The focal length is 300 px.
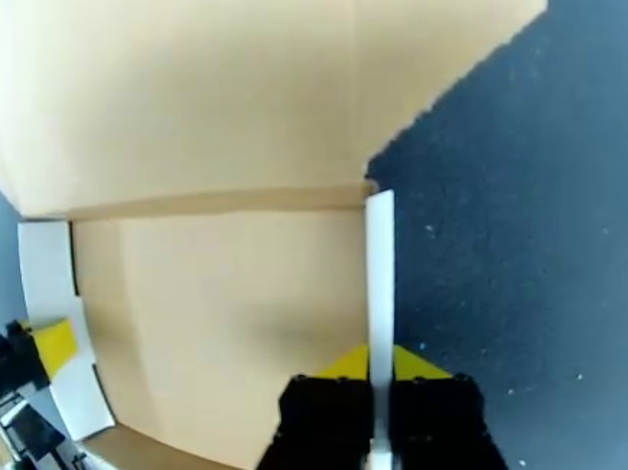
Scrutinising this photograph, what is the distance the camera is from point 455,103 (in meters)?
0.10

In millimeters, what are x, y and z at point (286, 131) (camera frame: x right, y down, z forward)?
(-11, -38, 108)

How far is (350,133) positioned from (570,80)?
0.351 ft

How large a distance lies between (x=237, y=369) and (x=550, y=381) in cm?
14.1

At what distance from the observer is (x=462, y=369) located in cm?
10.4

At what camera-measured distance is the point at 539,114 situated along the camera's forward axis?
9.1 cm

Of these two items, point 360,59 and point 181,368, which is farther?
point 181,368

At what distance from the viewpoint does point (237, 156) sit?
0.358 feet

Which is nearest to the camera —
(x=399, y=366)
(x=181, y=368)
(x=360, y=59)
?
(x=399, y=366)

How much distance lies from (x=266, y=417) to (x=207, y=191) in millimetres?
97

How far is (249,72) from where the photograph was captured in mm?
107

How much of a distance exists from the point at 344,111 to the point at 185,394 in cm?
14.5

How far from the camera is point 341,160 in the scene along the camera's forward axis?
106mm

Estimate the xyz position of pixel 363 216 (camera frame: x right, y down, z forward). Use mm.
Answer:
(17, -6, 105)

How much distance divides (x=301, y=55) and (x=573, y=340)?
6.67 inches

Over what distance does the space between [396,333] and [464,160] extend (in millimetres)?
71

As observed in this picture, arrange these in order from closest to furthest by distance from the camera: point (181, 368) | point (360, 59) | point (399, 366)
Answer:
point (399, 366), point (360, 59), point (181, 368)

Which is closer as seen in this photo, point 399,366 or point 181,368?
point 399,366

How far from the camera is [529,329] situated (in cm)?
9.7

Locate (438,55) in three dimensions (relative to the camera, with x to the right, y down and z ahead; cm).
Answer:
(4.4, -7.0, 9.4)

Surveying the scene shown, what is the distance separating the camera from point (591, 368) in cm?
9.0

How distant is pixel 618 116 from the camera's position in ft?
0.26
